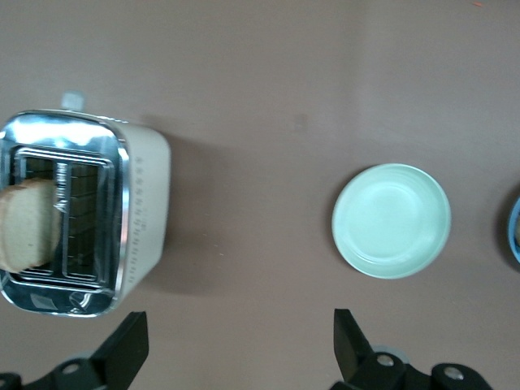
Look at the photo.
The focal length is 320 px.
Prompt: Can you tell me whether the bread slice at pixel (29, 217) is more than 0.52 m from the gripper's fingertips in a straight line? Answer yes or no.
Response: no

Prompt: If the goal is clearance from the toaster at pixel (107, 164), is the correct sideways move for the gripper right or left?
Response: right

